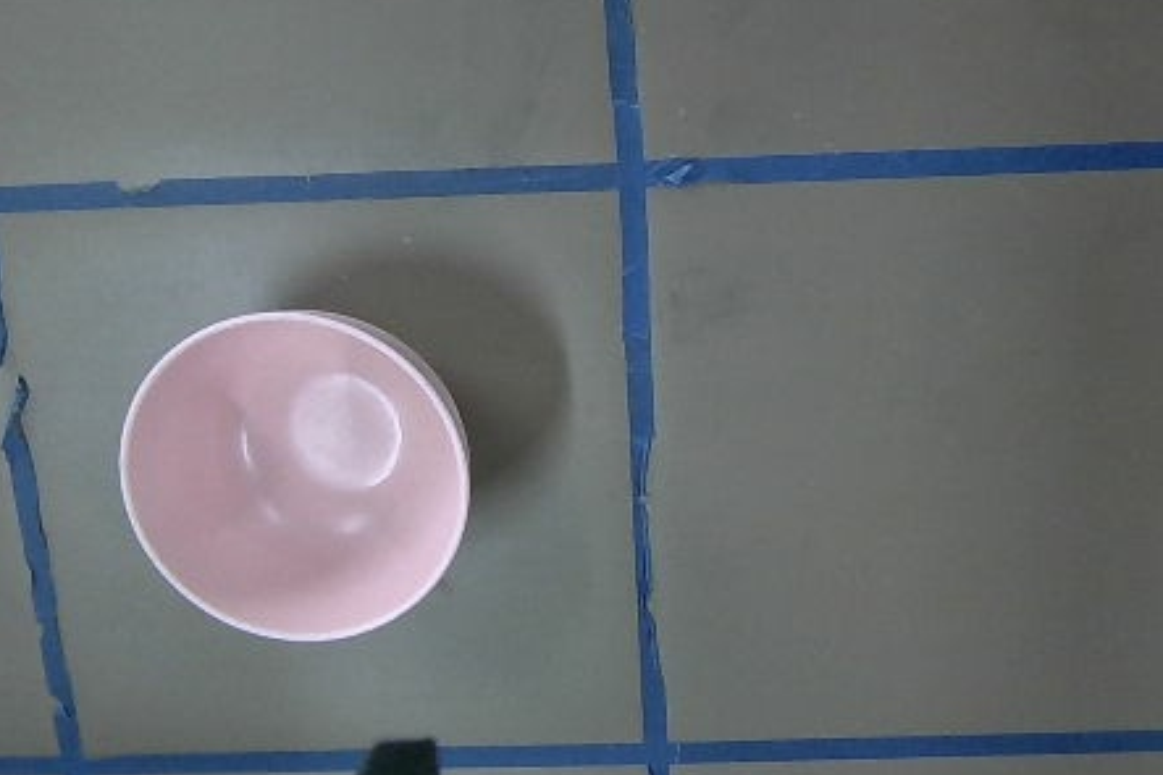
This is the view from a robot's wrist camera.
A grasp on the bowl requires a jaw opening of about 116 millimetres.
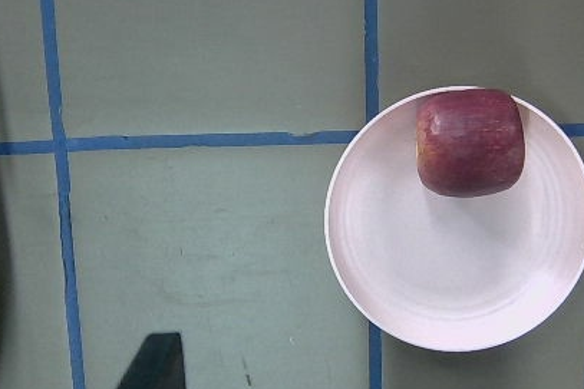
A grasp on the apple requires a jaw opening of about 69 millimetres.
